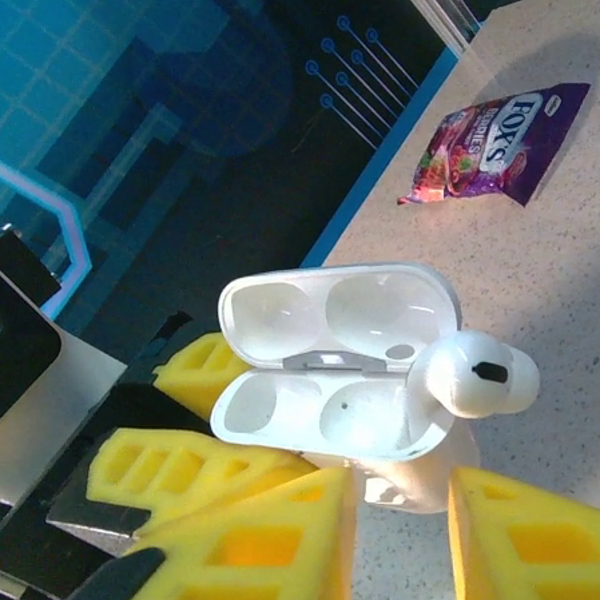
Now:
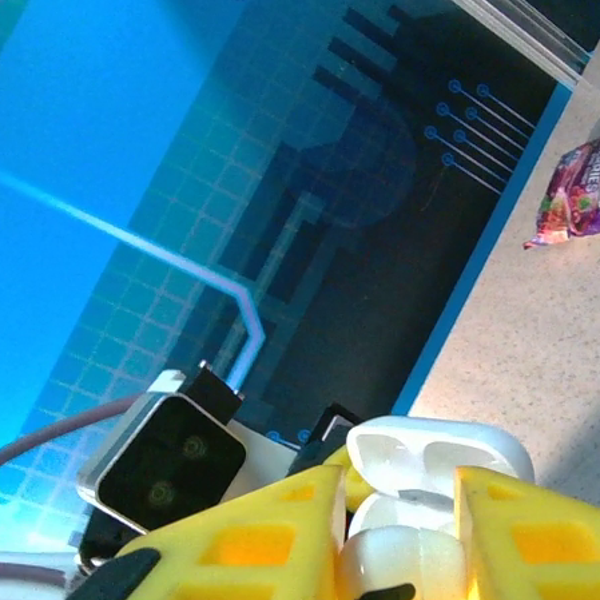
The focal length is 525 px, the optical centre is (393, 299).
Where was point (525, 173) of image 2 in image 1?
[404, 130]
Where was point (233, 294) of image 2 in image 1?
[53, 210]
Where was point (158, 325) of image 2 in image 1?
out of view
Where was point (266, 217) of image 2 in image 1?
[106, 124]
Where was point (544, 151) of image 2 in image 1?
[426, 111]
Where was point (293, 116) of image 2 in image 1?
[153, 11]
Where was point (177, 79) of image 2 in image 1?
out of view
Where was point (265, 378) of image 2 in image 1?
[87, 315]
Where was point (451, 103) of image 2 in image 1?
[337, 41]
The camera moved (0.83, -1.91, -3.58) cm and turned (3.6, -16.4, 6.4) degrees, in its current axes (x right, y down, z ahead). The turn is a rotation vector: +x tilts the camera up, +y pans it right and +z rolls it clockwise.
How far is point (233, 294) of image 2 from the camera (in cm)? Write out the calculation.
Match in image 1: (53, 210)
Lens distortion: small
Corrected for the turn = (53, 210) rotated by (-3.6, 16.4, -6.4) degrees = (234, 278)
Disparity in y = 278 - 294 = -16 px
Pixels from centre = 278 - 299 = -21 px
Depth = (focal length * move down - pixels from centre * move ahead) / disparity = (525 * (-1.91) - (-21) * (-3.58)) / (-16) = (-1002.75 - 75.18) / (-16) = -1077.93 / (-16) = 67.4 cm
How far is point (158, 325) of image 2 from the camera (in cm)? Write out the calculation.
Match in image 1: out of view, so can't triangulate
Estimated depth ~ 64.5 cm
